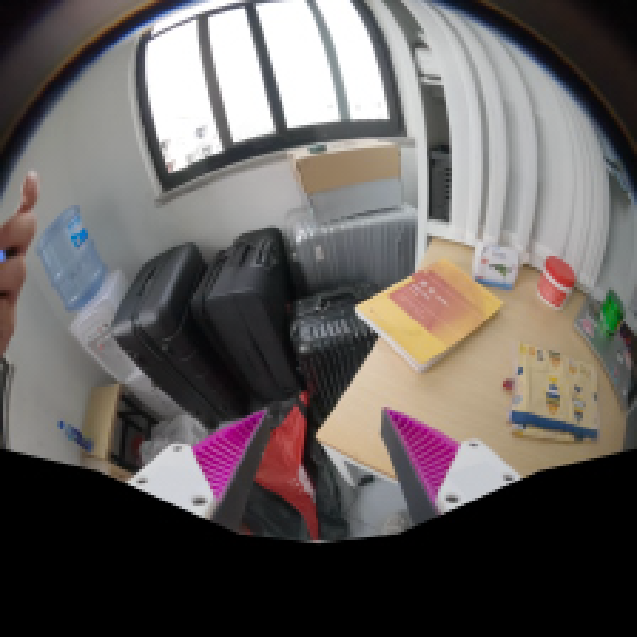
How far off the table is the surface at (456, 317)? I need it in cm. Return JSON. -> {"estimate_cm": 2.2}
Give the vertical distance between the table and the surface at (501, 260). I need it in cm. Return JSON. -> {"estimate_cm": 6.5}
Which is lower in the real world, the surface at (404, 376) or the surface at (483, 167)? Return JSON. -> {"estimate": "surface at (404, 376)"}
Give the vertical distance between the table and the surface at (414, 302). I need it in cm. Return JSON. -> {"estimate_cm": 2.1}
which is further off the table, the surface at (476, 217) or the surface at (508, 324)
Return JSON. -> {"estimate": "surface at (476, 217)"}
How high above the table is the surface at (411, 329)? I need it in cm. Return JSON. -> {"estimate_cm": 2.2}
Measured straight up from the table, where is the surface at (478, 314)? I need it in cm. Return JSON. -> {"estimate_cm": 2.1}
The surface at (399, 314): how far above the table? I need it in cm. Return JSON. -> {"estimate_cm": 2.0}
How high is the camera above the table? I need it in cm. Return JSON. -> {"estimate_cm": 31.2}
